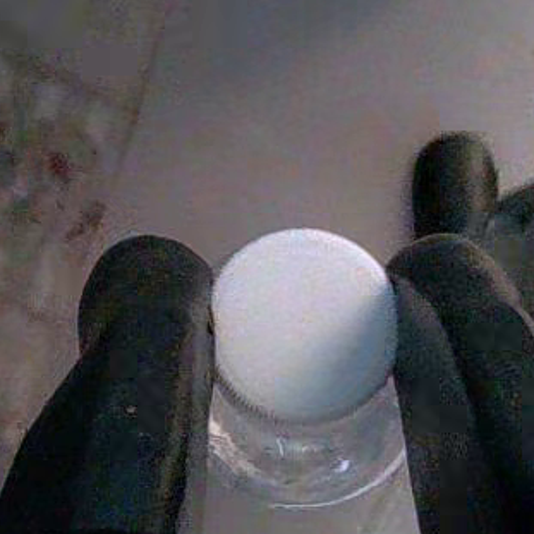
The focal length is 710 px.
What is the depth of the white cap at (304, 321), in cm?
10.0
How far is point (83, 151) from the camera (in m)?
0.672
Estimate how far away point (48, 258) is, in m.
0.694
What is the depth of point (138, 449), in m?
0.064
